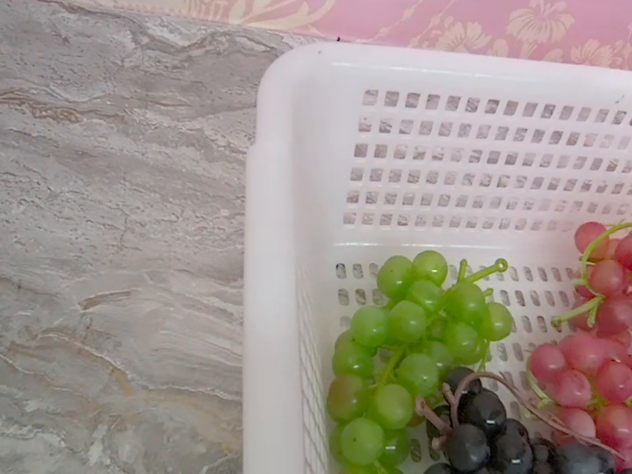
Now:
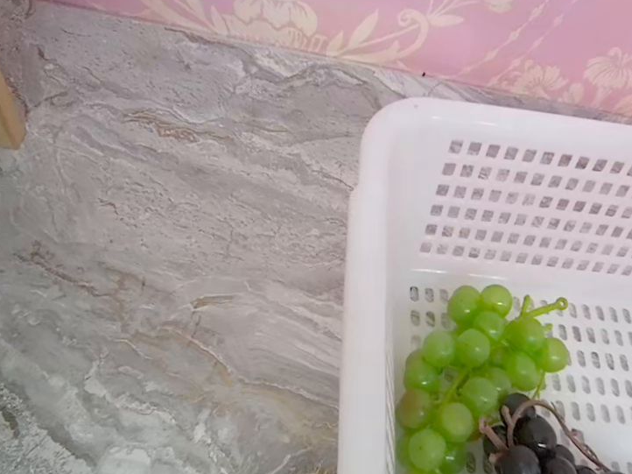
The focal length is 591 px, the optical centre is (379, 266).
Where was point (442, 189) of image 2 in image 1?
[361, 149]
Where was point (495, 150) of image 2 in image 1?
[414, 99]
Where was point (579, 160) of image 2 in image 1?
[506, 106]
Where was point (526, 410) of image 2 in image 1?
[470, 384]
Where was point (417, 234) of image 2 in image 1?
[337, 203]
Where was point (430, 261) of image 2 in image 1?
[355, 233]
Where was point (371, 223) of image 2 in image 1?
[272, 183]
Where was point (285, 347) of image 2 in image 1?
[196, 343]
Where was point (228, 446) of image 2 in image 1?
[131, 465]
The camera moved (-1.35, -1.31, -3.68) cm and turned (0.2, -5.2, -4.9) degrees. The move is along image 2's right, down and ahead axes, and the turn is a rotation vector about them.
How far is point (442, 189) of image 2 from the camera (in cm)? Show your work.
In image 1: (361, 149)
Lens distortion: small, but non-square pixels can throw off triangulation
Estimated depth: about 33.4 cm
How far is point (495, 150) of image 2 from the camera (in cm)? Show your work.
In image 1: (414, 99)
Lens distortion: small, but non-square pixels can throw off triangulation
Estimated depth: about 31.8 cm
